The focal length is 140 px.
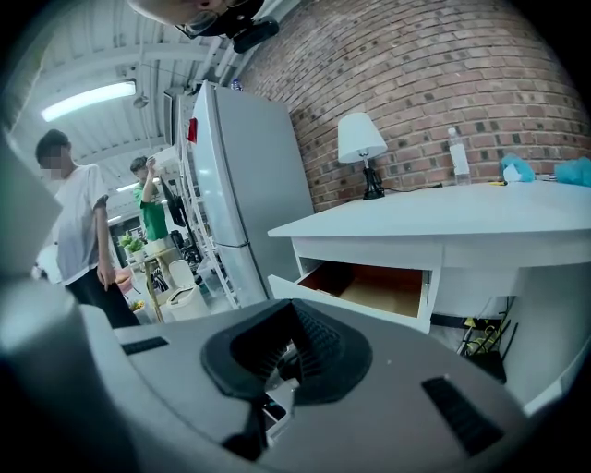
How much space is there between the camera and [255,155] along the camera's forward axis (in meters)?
0.618

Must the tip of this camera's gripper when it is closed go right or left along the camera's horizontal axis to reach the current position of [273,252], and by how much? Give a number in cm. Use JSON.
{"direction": "left", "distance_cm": 8.5}

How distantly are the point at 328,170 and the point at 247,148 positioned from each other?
1.574 feet

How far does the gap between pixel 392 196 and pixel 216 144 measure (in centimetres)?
74.8

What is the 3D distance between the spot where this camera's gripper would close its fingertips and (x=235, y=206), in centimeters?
52.7

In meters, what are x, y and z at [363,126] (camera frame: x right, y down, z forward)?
(0.271, -0.404, 0.428)

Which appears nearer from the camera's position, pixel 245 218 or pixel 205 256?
pixel 245 218

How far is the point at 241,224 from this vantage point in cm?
56.9

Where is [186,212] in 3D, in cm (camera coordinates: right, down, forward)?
(-186.9, -32.4, 209.8)

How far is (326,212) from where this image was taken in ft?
1.492

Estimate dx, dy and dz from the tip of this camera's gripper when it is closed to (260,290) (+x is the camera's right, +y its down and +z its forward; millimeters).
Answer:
(-142, 224, 510)

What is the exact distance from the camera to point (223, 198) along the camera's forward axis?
52.7cm

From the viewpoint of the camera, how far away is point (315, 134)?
0.769 meters

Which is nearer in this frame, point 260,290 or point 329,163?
point 260,290

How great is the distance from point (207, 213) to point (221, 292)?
735 millimetres

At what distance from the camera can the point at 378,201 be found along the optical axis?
42.6cm

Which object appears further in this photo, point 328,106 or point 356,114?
point 328,106

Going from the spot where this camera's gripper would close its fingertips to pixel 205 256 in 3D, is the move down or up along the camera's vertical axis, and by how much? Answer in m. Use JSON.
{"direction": "down", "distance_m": 0.269}

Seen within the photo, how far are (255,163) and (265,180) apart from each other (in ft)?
0.307

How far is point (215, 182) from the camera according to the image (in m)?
0.547

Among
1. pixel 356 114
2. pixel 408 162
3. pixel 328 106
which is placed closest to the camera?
pixel 356 114

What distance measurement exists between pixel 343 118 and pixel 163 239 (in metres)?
1.854

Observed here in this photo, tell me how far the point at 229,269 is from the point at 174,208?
1.866 meters

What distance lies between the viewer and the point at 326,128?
27.78 inches

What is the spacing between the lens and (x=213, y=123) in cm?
47.0

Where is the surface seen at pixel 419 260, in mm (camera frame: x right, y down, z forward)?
(191, 43, 166)

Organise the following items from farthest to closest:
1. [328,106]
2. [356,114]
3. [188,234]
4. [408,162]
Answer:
[188,234] > [328,106] > [408,162] > [356,114]
